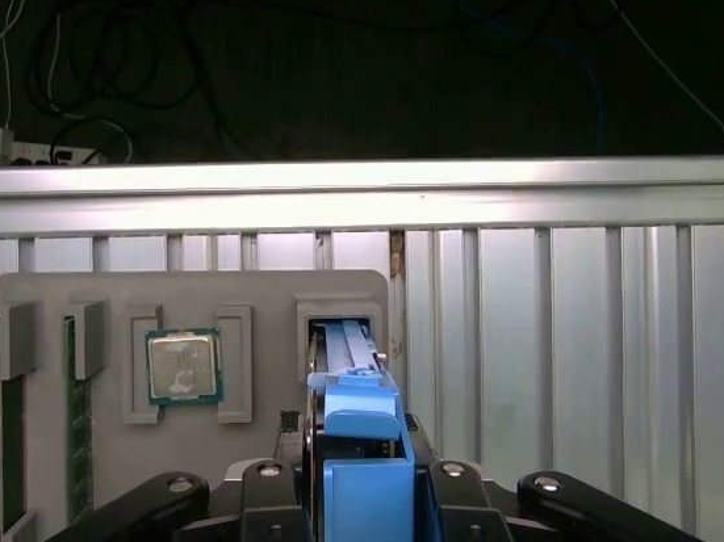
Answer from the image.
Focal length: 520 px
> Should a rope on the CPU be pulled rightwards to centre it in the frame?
yes
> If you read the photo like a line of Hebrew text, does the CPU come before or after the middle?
after
